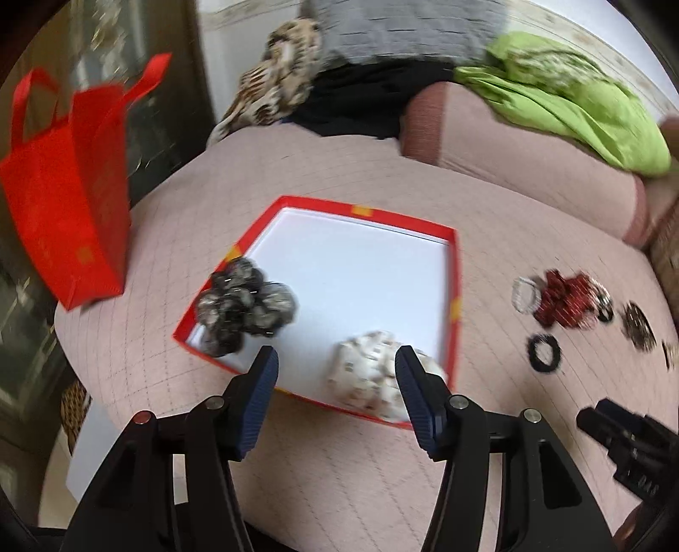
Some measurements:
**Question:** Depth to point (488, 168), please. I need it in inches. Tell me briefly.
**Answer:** 19.7 inches, roughly.

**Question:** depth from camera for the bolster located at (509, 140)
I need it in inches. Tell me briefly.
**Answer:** I'd say 17.2 inches.

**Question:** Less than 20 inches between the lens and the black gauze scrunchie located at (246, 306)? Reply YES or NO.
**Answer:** YES

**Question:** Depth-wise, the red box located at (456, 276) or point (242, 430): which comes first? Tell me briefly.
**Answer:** Point (242, 430) is closest.

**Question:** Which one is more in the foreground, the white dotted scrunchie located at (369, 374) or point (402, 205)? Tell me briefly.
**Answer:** Going with the white dotted scrunchie located at (369, 374).

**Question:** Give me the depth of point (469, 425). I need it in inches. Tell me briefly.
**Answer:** The camera is 2.4 inches from point (469, 425).

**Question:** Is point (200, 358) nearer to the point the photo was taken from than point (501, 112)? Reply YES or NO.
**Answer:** YES

